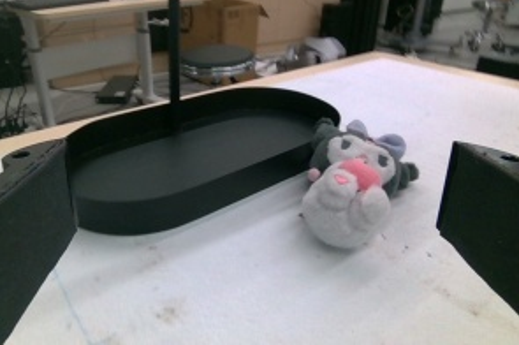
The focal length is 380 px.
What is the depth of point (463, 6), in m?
4.11
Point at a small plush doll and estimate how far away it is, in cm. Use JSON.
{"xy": [359, 173], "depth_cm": 24.7}
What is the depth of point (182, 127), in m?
0.43
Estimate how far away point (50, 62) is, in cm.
175.1
